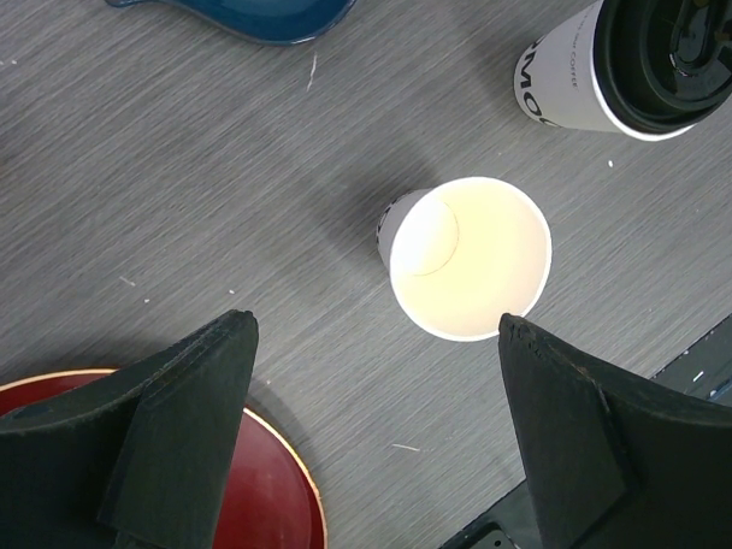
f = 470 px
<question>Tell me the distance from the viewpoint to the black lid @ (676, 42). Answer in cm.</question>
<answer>~22.0 cm.</answer>
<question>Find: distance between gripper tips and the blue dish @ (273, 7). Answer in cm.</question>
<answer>~23.0 cm.</answer>
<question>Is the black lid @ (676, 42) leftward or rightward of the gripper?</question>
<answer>Right.</answer>
